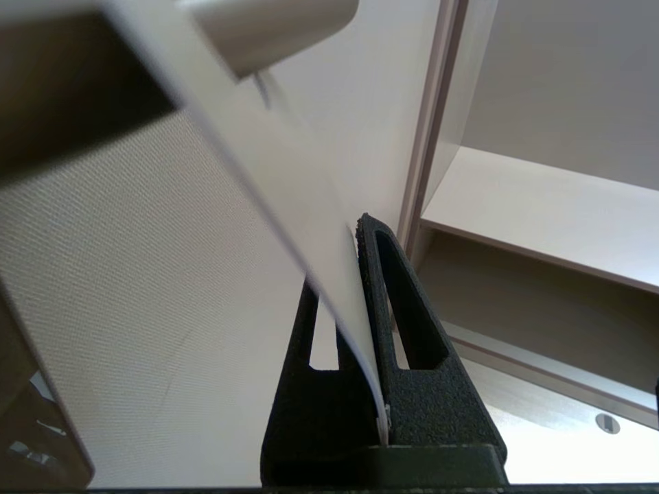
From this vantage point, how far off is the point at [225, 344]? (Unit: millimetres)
The depth is 370 mm.

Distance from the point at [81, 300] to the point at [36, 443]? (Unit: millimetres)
About 71 mm apart.

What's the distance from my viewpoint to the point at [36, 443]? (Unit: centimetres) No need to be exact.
It's 21 cm away.

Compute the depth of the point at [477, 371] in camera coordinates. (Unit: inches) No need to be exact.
Its depth is about 47 in.

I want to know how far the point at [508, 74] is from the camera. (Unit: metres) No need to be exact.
About 1.25 m.

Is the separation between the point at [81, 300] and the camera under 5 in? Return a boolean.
false

